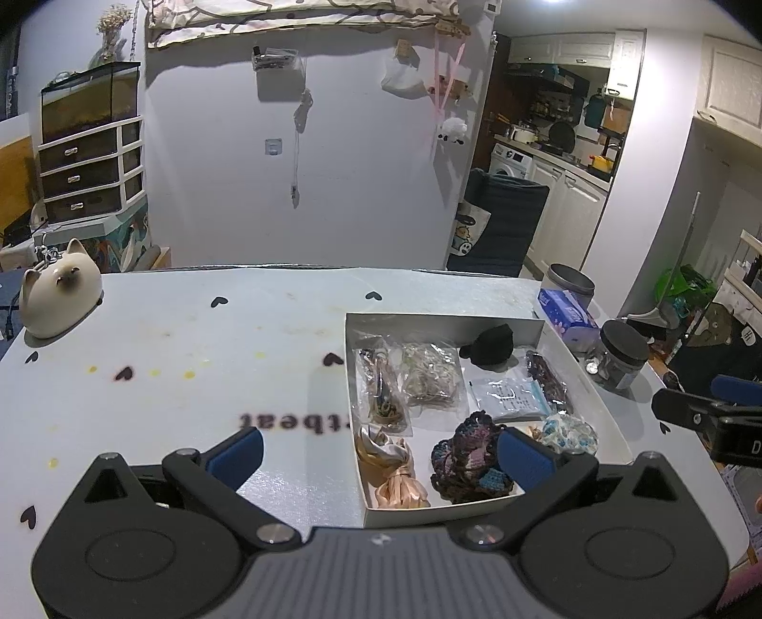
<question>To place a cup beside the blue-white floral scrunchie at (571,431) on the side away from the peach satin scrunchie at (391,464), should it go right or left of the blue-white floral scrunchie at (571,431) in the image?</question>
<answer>right</answer>
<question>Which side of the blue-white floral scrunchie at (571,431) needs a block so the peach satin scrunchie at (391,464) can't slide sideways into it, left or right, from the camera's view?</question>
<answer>left</answer>
